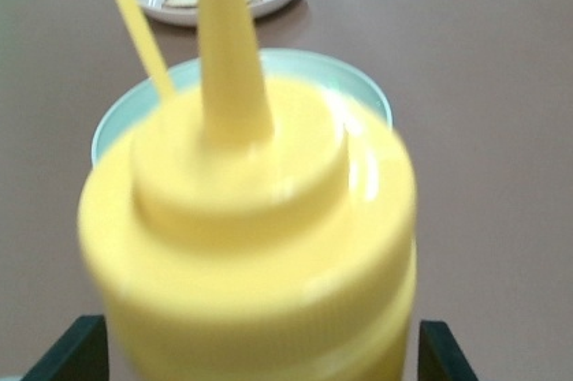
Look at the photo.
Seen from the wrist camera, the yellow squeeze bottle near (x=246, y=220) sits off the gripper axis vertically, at 0.058 m up.
